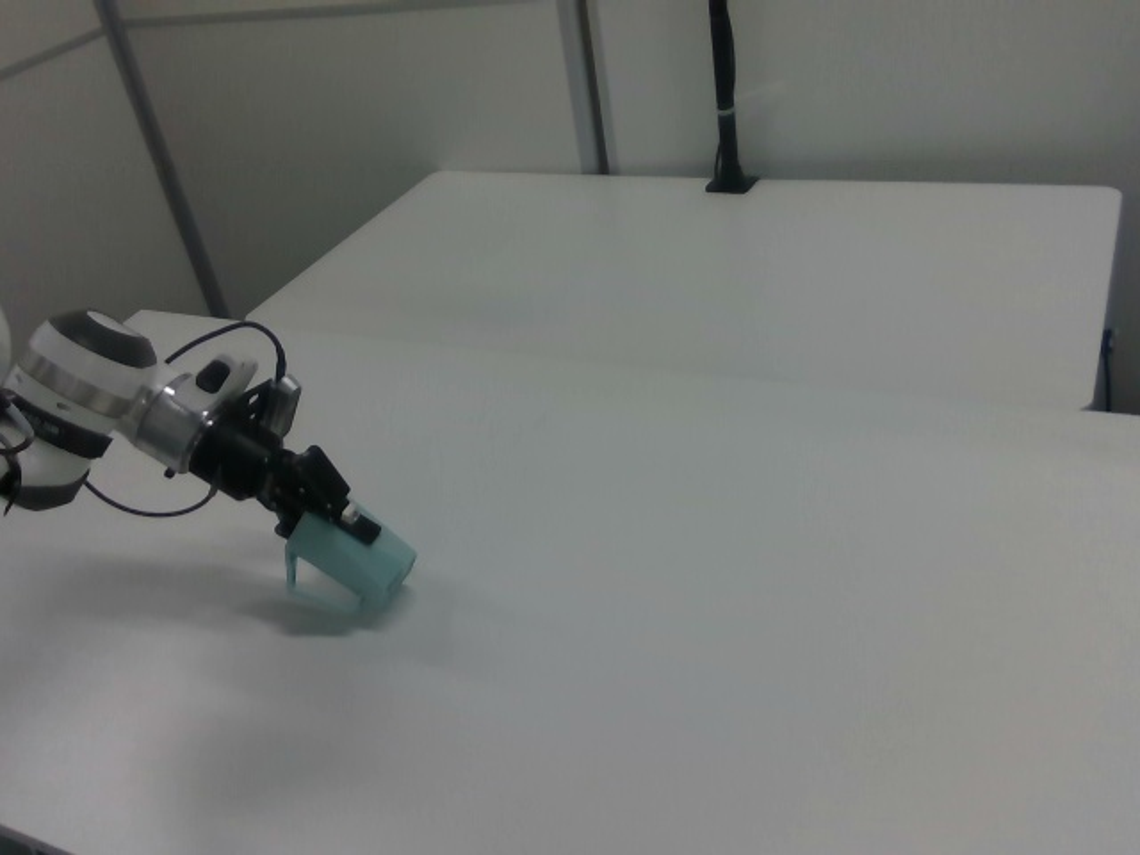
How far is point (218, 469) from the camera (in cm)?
101.5
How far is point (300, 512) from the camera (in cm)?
104.0
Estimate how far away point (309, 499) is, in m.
1.03
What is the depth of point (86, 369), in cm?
91.9
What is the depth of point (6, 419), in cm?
91.5
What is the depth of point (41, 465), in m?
0.92
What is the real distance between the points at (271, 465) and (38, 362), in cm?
21.8
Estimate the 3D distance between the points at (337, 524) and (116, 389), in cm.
23.4
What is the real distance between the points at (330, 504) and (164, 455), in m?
0.16
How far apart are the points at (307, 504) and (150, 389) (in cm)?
18.0
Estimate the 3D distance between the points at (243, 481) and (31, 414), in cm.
19.1
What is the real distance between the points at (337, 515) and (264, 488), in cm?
7.9
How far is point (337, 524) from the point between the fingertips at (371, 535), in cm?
3.4
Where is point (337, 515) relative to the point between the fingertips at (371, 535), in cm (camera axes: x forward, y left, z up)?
-1.2, 3.0, 2.0
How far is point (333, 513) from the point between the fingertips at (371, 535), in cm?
4.3
